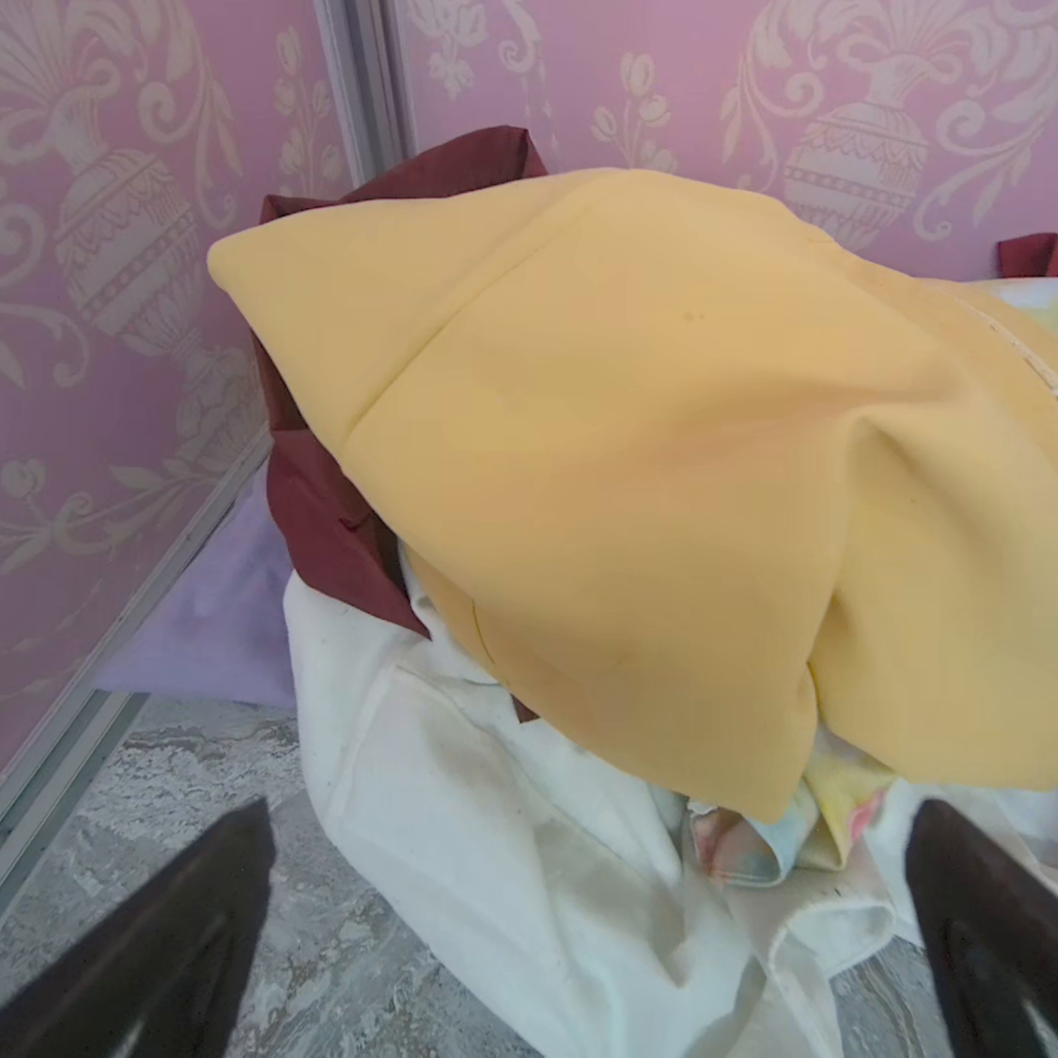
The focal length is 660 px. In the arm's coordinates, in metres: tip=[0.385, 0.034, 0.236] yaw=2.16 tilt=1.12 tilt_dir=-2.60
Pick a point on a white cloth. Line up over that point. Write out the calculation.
White cloth: at (515, 845)
Going straight down, the gripper lands at: (535, 932)
Offset right in the image ≈ -0.008 m
Offset up in the image ≈ 0.024 m
Image right, in the arm's axes = (cos(yaw), sin(yaw)) = (cos(2.16), sin(2.16)) = (-0.556, 0.831)
Image up, in the arm's axes = (-sin(yaw), cos(yaw)) = (-0.831, -0.556)
Move = offset right * image right + offset up * image up = -0.008 * (-0.556, 0.831) + 0.024 * (-0.831, -0.556) = (-0.015, -0.020) m
Goal = tip + move = (0.385, 0.034) + (-0.015, -0.020) = (0.370, 0.014) m
Length of the move = sqrt((-0.015)^2 + (-0.020)^2) = 0.025 m
Lined up before moving (within 0.02 m)? 0.025 >= 0.02, so no
